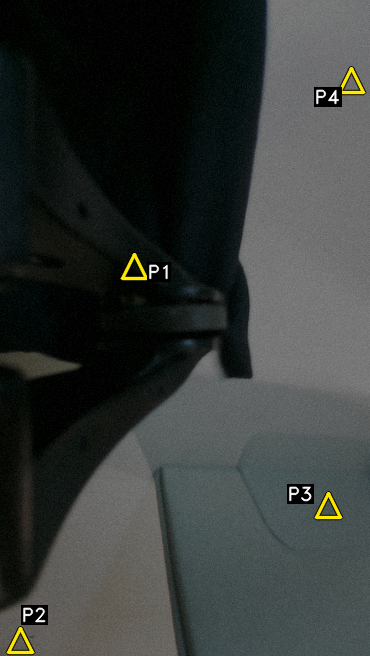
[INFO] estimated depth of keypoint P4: 0.23 m
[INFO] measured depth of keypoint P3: 0.35 m
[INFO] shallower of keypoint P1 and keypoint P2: Keypoint P1
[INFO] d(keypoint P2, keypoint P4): 0.80 m
